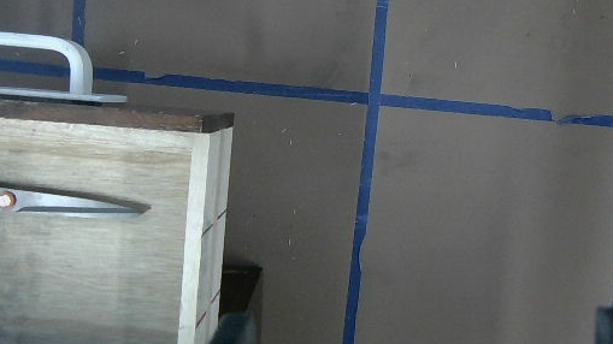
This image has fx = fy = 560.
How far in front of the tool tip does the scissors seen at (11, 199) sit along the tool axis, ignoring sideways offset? Around 17.8 cm forward.
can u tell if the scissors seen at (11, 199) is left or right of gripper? Left, I think.
